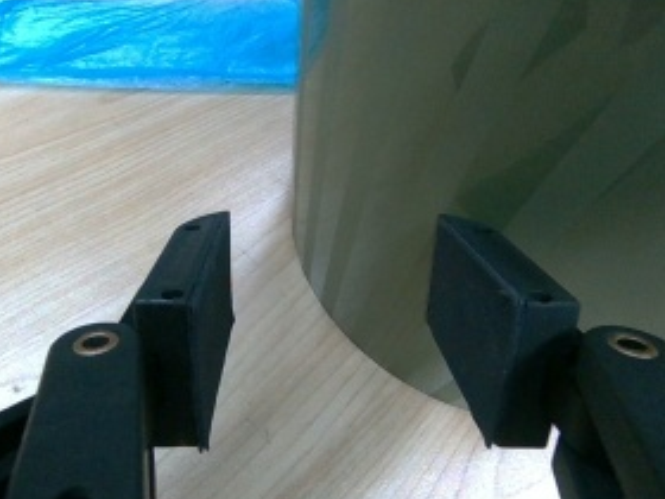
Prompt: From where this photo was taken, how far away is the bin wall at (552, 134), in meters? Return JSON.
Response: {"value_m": 0.093}

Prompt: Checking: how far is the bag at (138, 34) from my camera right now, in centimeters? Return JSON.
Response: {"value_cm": 25.2}

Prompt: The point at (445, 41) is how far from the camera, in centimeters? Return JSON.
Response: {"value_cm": 9.1}

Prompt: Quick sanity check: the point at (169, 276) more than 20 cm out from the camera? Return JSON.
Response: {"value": false}

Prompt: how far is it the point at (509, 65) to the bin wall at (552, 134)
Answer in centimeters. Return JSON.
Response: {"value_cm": 1.5}

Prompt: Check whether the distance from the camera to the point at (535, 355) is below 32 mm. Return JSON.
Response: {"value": false}

